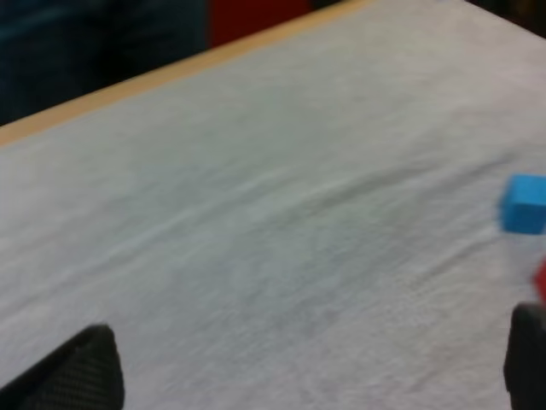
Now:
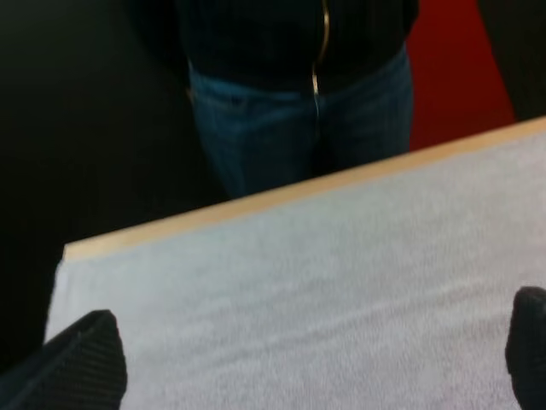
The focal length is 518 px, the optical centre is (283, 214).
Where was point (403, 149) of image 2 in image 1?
[198, 48]
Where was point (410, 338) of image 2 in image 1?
[221, 242]
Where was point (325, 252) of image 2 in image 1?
[121, 168]
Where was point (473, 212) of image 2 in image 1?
[273, 105]
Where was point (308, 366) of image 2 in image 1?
[112, 294]
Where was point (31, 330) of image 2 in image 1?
out of view
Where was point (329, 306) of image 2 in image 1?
[131, 225]
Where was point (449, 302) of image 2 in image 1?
[257, 199]
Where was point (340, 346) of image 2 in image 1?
[147, 265]
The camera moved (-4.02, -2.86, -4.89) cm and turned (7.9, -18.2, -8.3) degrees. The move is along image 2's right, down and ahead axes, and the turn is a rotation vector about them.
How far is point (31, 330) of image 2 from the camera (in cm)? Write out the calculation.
Same point in image 1: out of view, so can't triangulate
Estimated depth ≈ 118.0 cm
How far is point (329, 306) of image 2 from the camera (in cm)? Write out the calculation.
Same point in image 1: (131, 225)
Lens distortion: small
Without the rotation = (131, 225) rotated by (-7.9, 18.2, 8.3) degrees = (294, 286)
Parallax in x = 294 - 329 = -35 px
Pixels from centre = 294 - 283 = 11 px
Depth = (focal length · move right - pixels from centre · move ahead) / parallax = (518 · (-4.02) - 11 · (-4.89)) / (-35) = (-2082.36 - (-53.79)) / (-35) = -2028.57 / (-35) = 58.0 cm
